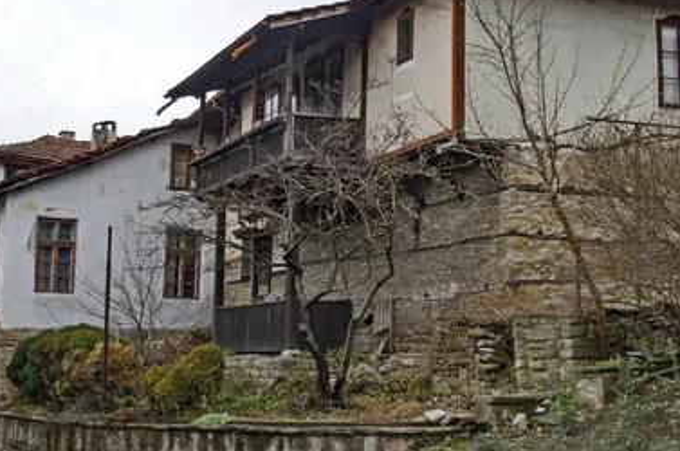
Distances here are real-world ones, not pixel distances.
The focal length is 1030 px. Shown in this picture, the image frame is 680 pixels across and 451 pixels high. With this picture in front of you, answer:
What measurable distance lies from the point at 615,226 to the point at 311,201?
6.86 m

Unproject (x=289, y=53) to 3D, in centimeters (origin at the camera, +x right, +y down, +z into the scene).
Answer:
(-92, -314, 1879)

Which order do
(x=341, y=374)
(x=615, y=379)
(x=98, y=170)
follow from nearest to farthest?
(x=615, y=379) → (x=341, y=374) → (x=98, y=170)

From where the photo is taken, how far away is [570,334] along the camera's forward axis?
13216mm

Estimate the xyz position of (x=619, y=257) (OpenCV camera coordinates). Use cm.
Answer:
(321, 36, 1168)

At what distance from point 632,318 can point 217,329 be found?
35.7 feet

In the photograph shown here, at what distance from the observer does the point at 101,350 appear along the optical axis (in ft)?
67.5

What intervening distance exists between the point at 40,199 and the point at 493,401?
56.9 feet

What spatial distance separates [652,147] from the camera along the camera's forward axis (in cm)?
1255

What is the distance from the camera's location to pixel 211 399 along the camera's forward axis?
1659 cm

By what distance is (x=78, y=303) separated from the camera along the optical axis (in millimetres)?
26462

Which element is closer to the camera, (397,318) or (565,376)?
(565,376)

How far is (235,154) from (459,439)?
33.7 ft

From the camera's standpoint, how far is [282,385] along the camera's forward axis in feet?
55.6

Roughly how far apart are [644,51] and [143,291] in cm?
1482

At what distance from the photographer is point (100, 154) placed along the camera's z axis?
1064 inches

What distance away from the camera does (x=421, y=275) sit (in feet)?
59.4

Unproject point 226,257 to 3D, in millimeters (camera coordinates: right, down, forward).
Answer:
(-2908, 808, 26537)

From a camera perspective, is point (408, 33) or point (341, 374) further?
point (408, 33)

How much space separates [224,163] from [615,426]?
12310mm

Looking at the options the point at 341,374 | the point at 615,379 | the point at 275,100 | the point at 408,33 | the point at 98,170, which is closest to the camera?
the point at 615,379

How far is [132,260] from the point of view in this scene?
27.4 meters

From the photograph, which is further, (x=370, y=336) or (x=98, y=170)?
(x=98, y=170)
